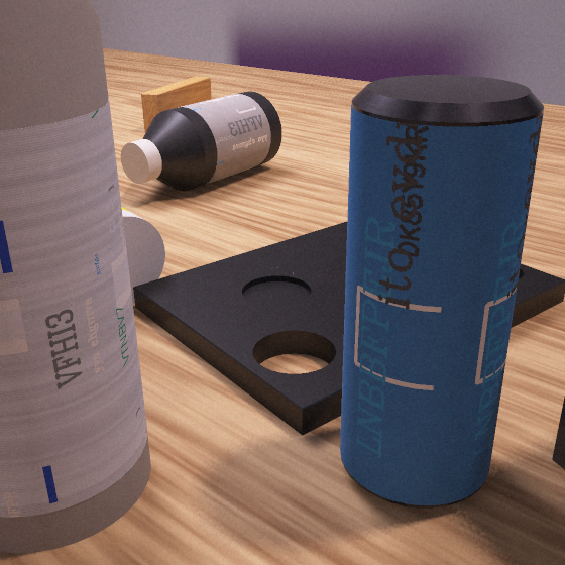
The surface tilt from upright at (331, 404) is 0°.
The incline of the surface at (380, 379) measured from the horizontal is 90°.
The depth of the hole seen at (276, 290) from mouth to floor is 0.003m.
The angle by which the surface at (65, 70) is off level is 90°.
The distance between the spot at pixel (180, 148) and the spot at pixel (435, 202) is 0.353m.
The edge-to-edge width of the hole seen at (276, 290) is 0.036m.
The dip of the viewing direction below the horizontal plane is 26°.
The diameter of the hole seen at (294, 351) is 0.036m.
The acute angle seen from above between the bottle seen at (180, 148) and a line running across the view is 52°.
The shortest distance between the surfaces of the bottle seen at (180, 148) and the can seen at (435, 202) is 0.290m.
